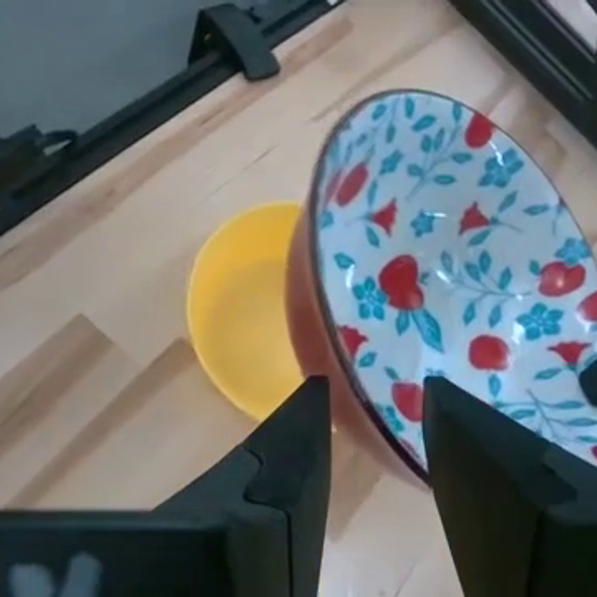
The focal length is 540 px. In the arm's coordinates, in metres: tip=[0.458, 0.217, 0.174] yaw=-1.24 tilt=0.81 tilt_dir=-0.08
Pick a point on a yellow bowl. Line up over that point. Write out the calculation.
Yellow bowl: pixel (236, 315)
Spot straight below the gripper: (365, 399)
Error right in the image ~ 0.012 m, after correcting for the viewing angle (in raw pixels, the point is left of the landing spot)
Error up in the image ~ 0.078 m
Image right, in the arm's axes = (cos(yaw), sin(yaw)) = (cos(-1.24), sin(-1.24)) = (0.325, -0.946)
Image up, in the arm's axes = (-sin(yaw), cos(yaw)) = (0.946, 0.325)
Move = error right * image right + error up * image up = 0.012 * (0.325, -0.946) + 0.078 * (0.946, 0.325) = (0.078, 0.014) m
Goal = tip + move = (0.458, 0.217) + (0.078, 0.014) = (0.536, 0.231) m
Distance to move = sqrt(0.078**2 + 0.014**2) = 0.079 m
Lined up already (within 0.02 m)? 0.079 >= 0.02, so no
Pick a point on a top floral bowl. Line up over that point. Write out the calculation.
Top floral bowl: pixel (446, 284)
Spot straight below the gripper: (365, 399)
Error right in the image ~ 0.055 m
Error up in the image ~ 0.053 m
Image right, in the arm's axes = (cos(yaw), sin(yaw)) = (cos(-1.24), sin(-1.24)) = (0.325, -0.946)
Image up, in the arm's axes = (-sin(yaw), cos(yaw)) = (0.946, 0.325)
Move = error right * image right + error up * image up = 0.055 * (0.325, -0.946) + 0.053 * (0.946, 0.325) = (0.068, -0.035) m
Goal = tip + move = (0.458, 0.217) + (0.068, -0.035) = (0.526, 0.182) m
Distance to move = sqrt(0.068**2 + (-0.035)**2) = 0.076 m
Lined up already (within 0.02 m)? 0.076 >= 0.02, so no
